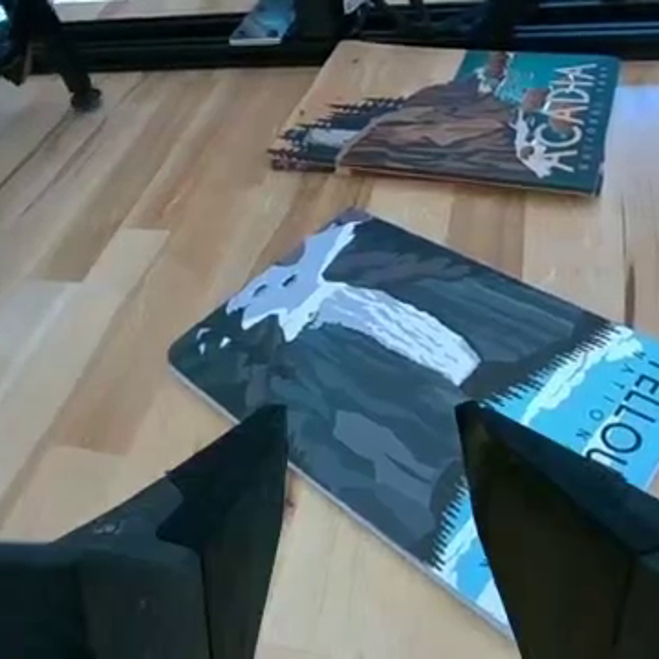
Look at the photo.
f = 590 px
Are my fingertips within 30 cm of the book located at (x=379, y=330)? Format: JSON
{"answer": true}
